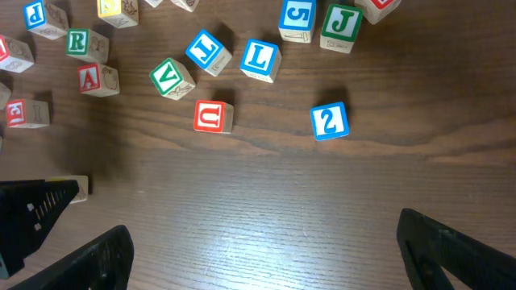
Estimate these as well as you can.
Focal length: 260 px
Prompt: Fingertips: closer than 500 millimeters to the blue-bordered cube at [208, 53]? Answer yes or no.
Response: yes

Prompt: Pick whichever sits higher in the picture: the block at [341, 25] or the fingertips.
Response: the block at [341, 25]

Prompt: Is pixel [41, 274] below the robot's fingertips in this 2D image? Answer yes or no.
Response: yes

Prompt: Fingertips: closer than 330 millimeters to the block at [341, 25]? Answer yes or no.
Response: yes

